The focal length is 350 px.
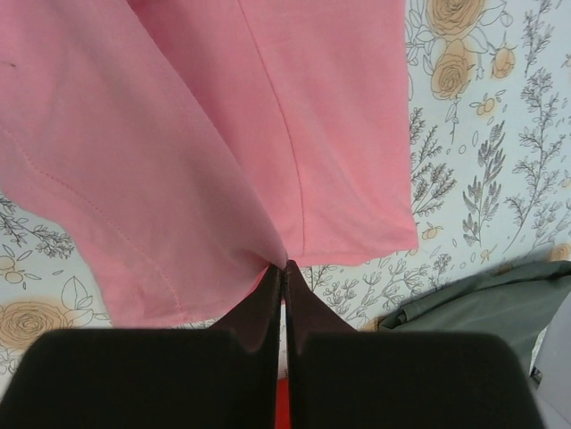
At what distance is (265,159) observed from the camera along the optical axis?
199 mm

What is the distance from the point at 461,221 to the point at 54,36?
28.4 cm

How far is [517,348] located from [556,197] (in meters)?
0.177

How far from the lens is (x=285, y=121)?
7.53 inches

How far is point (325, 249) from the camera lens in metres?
0.239

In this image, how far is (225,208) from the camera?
0.486 ft

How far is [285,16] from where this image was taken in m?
0.167

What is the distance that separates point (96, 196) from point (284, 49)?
0.118 m

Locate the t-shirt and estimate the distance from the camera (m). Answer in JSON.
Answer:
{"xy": [205, 133], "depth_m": 0.131}

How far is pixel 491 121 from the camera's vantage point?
0.240 m

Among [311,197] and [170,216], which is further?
[311,197]

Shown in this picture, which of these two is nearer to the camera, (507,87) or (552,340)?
(507,87)

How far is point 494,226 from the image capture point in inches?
11.71

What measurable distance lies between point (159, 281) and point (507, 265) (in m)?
0.314

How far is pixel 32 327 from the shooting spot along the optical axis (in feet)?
0.701

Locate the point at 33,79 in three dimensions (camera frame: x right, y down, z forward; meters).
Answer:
(-0.104, -0.057, 0.143)

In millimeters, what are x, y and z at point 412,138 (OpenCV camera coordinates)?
(83, -52, 228)

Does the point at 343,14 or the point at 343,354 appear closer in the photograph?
the point at 343,354
